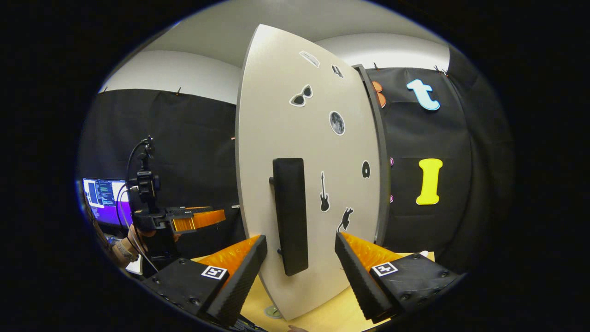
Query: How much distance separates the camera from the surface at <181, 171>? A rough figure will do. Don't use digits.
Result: one thousand one millimetres
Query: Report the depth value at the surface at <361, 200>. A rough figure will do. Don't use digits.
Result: two hundred sixty-one millimetres
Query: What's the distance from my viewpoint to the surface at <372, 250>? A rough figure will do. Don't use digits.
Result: ninety-three millimetres
